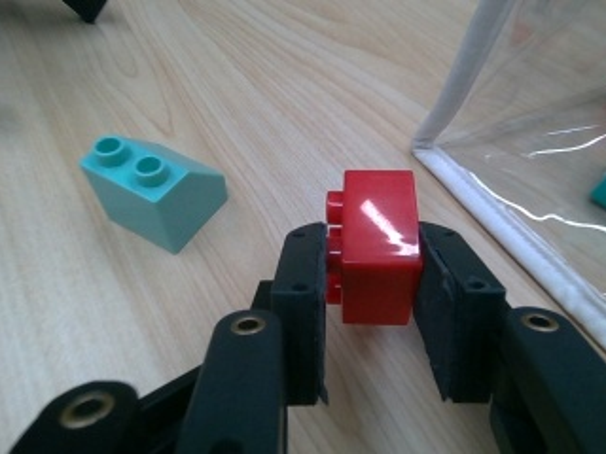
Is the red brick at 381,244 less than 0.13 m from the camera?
Yes
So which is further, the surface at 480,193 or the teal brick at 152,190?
The surface at 480,193
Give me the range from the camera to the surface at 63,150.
17.8 cm
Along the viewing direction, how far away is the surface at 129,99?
20.0 cm
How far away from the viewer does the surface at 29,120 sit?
18.9 cm
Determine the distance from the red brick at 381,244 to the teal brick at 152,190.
7.7 cm
